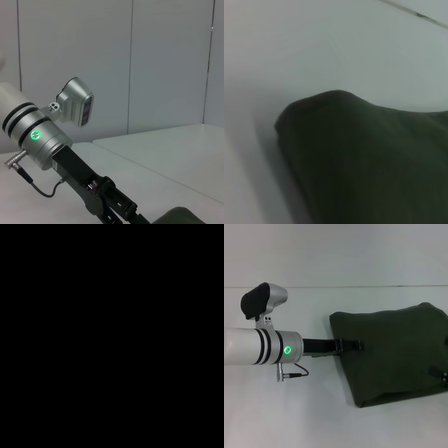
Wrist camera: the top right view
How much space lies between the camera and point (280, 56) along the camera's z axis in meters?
0.261

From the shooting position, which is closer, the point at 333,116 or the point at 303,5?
the point at 333,116

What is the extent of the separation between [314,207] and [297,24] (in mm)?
123

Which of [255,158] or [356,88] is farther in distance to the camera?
[356,88]

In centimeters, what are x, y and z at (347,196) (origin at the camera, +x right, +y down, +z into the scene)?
(0.5, 3.4, 19.3)

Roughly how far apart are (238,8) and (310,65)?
1.92 inches

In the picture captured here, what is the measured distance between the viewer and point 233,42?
0.797ft

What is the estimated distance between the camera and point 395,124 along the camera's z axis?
0.753 ft

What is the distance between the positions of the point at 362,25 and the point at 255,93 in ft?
0.417

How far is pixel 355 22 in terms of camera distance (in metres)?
0.332

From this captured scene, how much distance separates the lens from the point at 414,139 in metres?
0.226

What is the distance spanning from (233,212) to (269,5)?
0.132 m

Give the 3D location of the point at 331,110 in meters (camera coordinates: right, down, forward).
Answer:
(-0.002, -0.001, 0.213)

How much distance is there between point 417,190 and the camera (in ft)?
0.655

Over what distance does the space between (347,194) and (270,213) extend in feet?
0.112

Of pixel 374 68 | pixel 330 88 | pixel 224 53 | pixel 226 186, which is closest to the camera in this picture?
pixel 226 186

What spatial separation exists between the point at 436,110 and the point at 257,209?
0.593ft

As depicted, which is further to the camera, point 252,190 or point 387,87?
point 387,87

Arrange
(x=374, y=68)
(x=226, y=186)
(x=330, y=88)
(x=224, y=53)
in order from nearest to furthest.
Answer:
(x=226, y=186) → (x=224, y=53) → (x=330, y=88) → (x=374, y=68)

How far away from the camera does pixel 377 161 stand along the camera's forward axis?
0.199m

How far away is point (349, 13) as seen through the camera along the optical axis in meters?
0.332

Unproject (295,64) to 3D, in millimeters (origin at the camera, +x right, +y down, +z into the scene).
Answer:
(-22, -26, 266)

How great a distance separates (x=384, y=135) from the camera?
21.2 centimetres
